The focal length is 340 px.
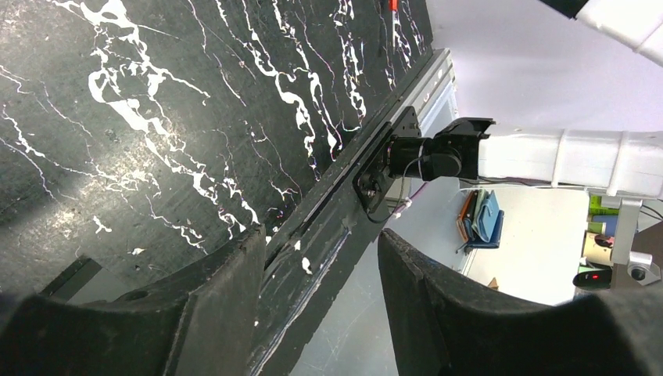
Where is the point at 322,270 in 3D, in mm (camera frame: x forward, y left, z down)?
(442, 4, 103)

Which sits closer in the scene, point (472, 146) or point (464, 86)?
point (472, 146)

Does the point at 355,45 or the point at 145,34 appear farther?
the point at 355,45

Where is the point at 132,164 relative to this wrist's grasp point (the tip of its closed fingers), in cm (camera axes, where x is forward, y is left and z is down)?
(10.5, 14.4, -3.8)

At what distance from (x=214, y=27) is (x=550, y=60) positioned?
578mm

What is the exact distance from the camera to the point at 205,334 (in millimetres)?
77

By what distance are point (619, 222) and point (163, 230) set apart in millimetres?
874

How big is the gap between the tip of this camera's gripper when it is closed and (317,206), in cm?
27.7

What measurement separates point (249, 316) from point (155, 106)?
0.209 metres

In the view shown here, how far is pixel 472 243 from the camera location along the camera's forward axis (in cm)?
85.8

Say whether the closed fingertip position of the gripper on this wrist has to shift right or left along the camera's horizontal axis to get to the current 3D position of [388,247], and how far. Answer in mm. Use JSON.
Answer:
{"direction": "right", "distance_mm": 25}

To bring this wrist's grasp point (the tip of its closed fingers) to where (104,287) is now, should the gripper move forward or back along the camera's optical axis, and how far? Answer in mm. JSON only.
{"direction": "forward", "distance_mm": 76}

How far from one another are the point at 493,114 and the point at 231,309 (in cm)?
75.4

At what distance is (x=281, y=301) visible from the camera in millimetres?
395

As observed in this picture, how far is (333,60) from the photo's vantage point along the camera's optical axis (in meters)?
0.418

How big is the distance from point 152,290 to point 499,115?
77.4 centimetres

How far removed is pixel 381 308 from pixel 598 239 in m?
2.701

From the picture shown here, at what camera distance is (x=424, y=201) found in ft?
2.171

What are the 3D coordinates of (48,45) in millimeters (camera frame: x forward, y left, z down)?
(210, 174, -92)

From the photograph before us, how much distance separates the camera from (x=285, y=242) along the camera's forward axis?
0.390m

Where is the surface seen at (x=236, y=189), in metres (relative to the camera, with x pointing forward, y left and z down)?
(0.329, 0.087, -0.002)

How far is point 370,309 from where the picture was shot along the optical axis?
0.550 metres

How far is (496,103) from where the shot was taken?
2.278 feet

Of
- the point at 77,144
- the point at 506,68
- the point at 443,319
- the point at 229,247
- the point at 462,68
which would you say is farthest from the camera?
the point at 462,68

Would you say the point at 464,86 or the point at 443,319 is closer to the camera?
the point at 443,319

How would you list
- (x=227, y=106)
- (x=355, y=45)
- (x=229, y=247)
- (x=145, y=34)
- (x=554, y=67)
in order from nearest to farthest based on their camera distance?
(x=229, y=247)
(x=145, y=34)
(x=227, y=106)
(x=355, y=45)
(x=554, y=67)

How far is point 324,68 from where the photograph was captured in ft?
1.333
